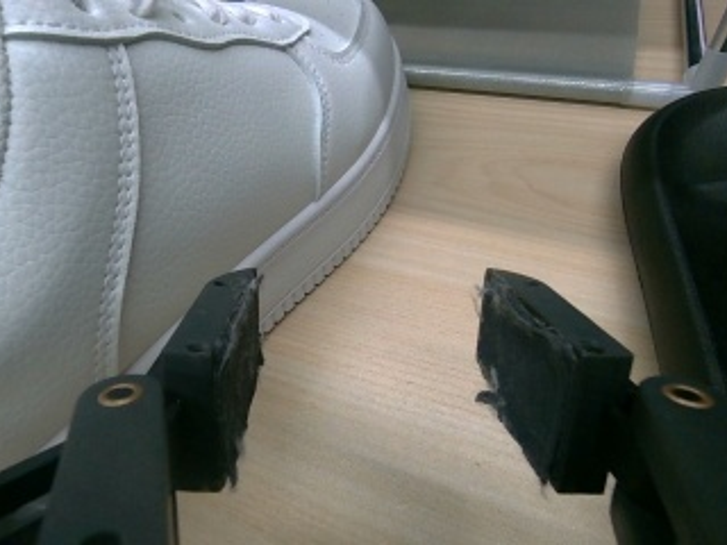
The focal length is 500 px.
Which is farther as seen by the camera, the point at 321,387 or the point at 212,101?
the point at 321,387

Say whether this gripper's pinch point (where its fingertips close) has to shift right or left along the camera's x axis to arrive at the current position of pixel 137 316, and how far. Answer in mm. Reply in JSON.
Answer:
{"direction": "left", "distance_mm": 48}

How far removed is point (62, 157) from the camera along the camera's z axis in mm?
83

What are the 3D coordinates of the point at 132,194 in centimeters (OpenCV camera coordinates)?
(-4.6, -1.6, 9.4)

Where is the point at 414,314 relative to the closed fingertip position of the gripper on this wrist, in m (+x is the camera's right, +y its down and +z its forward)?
(0.016, 0.007, 0.049)

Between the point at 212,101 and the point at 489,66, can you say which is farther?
the point at 489,66

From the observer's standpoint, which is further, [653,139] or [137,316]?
[653,139]

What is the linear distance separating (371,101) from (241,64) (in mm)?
60

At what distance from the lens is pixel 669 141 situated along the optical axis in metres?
0.180

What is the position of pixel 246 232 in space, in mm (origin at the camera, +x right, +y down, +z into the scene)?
(-31, -11, 129)

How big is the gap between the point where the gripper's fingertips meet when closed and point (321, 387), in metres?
0.044

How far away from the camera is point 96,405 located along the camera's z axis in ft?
0.201

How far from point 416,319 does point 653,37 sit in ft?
0.761

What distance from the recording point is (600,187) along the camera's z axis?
199 mm

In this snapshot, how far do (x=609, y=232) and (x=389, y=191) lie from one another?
8.0 centimetres

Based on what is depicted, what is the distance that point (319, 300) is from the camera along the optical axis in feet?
0.552

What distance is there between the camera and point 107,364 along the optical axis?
9.8cm

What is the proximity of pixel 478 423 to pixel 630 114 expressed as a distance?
17.2cm

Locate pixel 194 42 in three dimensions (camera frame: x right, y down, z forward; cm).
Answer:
(-4.1, -5.6, 11.6)

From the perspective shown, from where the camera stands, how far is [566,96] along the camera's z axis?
0.792 feet

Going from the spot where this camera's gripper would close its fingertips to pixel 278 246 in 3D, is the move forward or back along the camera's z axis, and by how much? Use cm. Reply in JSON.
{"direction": "forward", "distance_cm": 3.0}

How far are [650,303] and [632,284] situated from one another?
25 millimetres

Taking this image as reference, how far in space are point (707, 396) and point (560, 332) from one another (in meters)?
0.019

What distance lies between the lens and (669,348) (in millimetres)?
129

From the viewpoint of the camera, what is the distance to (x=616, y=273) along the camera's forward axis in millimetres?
168

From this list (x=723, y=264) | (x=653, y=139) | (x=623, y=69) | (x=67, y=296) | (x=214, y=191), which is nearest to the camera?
(x=67, y=296)

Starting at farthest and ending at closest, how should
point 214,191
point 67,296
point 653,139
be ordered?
point 653,139 > point 214,191 > point 67,296
